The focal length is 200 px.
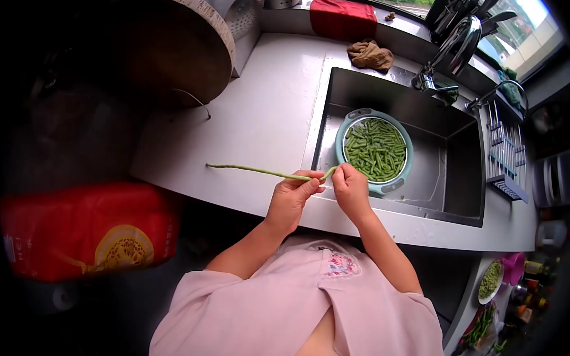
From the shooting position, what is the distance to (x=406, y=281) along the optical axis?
280 millimetres

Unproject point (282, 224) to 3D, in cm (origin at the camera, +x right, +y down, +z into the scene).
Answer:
(-0.5, 7.6, 31.6)

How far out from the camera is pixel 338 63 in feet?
1.625

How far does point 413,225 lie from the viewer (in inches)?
15.56

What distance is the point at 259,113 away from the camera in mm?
488

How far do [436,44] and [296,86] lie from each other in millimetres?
483

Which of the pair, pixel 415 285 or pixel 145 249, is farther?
pixel 145 249

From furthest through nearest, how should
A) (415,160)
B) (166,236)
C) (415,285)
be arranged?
(415,160)
(166,236)
(415,285)

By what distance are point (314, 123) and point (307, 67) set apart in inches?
7.24

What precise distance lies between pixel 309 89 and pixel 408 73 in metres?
0.333

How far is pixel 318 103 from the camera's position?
47.2cm

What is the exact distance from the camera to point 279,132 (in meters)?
0.476

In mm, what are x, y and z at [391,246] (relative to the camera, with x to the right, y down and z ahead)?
(193, 125, 307)

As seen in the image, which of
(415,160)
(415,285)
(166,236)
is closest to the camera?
(415,285)

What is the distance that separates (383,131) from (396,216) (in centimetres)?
29.5

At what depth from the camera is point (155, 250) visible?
0.487 metres

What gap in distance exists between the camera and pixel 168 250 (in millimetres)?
547

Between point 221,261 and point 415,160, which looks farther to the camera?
point 415,160

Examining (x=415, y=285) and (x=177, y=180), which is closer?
(x=415, y=285)

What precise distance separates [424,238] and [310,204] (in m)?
0.310

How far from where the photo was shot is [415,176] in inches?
24.40

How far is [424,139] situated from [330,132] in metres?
0.397

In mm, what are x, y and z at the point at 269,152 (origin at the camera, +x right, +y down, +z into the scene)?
(-38, -60, 469)
